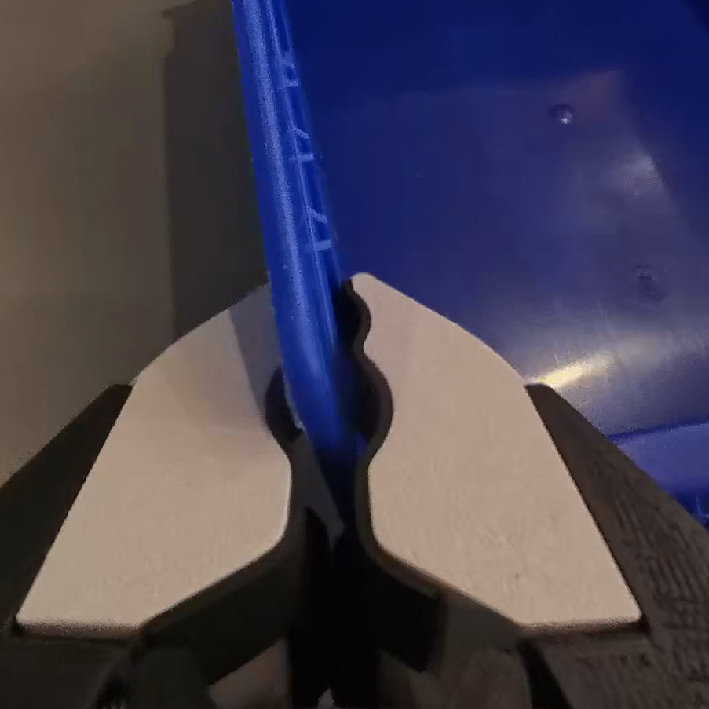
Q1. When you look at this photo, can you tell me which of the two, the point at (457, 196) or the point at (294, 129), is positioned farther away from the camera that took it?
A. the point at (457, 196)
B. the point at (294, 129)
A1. A

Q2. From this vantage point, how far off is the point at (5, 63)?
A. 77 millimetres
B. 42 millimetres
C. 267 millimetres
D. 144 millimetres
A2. C

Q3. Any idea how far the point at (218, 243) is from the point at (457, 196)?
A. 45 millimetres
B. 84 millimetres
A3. B

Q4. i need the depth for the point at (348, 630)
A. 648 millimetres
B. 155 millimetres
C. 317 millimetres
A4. B

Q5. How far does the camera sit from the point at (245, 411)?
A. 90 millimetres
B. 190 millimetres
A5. A

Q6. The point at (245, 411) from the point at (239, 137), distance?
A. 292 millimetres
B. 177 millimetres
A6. B

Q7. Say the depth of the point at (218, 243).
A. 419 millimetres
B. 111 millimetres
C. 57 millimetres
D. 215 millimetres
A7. D

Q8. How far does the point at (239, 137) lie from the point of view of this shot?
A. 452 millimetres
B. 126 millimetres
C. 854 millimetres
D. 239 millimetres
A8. D

